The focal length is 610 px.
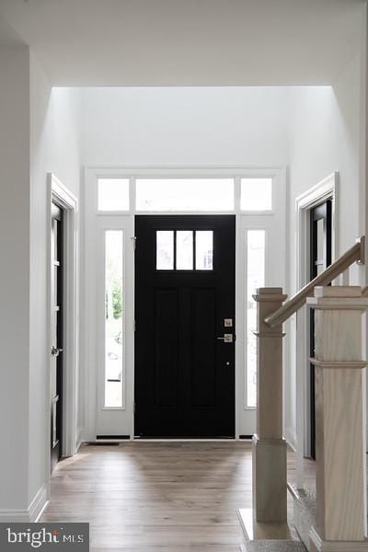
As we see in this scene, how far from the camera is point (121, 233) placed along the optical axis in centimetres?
557

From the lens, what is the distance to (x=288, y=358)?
5379mm

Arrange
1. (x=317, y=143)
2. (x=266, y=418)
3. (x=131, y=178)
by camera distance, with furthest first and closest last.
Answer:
(x=131, y=178), (x=317, y=143), (x=266, y=418)

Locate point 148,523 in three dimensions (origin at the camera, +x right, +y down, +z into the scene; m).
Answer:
(-0.20, 1.41, 3.50)

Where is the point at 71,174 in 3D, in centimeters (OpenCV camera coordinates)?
(-90, -81, 491)

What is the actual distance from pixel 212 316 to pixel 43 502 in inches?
93.3

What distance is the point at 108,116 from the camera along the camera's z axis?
18.2 ft

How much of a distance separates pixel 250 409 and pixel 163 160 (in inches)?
93.7

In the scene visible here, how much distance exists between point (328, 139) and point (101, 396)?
299cm

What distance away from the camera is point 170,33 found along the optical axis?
10.4ft

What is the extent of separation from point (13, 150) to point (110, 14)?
0.93m

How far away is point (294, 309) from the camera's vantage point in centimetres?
284

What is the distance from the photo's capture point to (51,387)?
4.21 m

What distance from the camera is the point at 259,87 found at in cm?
555

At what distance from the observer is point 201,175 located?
553 centimetres

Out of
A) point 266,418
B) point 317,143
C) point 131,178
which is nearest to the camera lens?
point 266,418

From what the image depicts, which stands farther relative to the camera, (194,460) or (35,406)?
(194,460)

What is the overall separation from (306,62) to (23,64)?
1616 mm

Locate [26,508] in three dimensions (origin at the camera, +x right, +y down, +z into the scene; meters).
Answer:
(-0.85, 1.26, 3.32)

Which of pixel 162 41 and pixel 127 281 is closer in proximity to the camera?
pixel 162 41

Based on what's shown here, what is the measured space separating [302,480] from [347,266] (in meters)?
1.02

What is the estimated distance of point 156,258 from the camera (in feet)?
18.2
